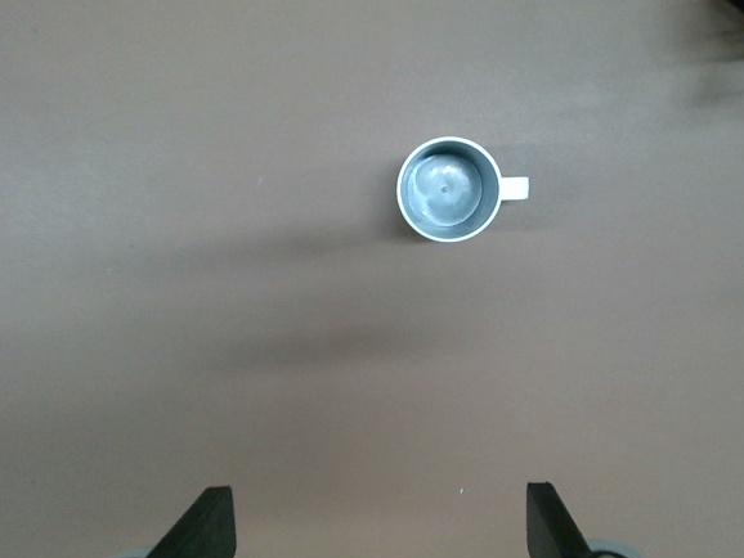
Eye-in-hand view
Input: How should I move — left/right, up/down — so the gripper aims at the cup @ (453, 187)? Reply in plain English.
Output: Shift 2.0 inches to the right and 5.5 inches up.
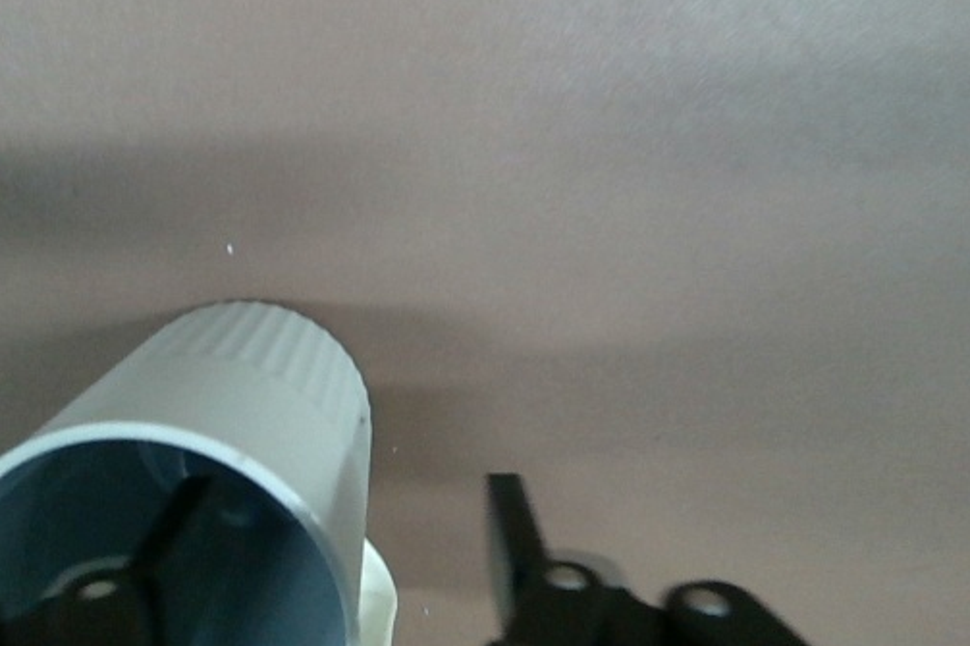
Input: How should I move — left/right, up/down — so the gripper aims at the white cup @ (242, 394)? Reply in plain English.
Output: Shift 0.9 inches to the left and 1.1 inches up.
